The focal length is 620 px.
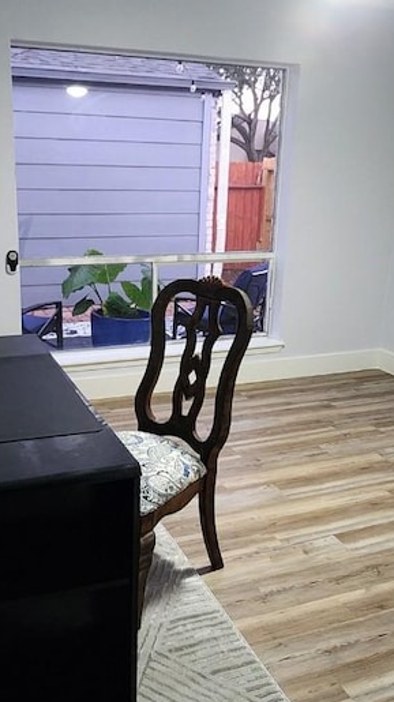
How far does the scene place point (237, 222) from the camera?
524cm

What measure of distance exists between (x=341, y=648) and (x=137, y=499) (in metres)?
0.98

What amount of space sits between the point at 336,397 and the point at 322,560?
1856 mm

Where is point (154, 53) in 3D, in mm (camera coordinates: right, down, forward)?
(-252, -1705, 3504)

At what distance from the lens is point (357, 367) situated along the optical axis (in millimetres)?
4694

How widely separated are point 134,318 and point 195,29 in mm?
1765

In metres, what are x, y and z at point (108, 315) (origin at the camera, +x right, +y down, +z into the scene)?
(-0.60, -0.24, 4.08)

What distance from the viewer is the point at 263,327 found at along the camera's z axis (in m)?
4.47

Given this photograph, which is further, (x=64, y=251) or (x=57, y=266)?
(x=64, y=251)

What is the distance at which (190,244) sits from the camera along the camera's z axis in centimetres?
600

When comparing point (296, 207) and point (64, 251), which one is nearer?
point (296, 207)

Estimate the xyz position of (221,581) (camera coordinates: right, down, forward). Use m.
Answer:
(0.08, 0.81, 2.20)

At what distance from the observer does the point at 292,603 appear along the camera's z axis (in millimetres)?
2121

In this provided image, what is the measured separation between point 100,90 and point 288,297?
2.43m

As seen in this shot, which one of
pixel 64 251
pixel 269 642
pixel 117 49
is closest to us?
pixel 269 642

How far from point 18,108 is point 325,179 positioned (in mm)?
2576

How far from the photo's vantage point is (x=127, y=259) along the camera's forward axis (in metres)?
3.83

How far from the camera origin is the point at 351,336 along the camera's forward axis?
4.61 m

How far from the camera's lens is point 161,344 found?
2.38 m

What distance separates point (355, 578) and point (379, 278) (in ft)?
9.06

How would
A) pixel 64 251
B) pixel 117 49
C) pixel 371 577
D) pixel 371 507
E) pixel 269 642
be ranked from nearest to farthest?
pixel 269 642
pixel 371 577
pixel 371 507
pixel 117 49
pixel 64 251

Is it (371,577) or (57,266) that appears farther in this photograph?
(57,266)

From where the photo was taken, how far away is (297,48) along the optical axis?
3.83 m
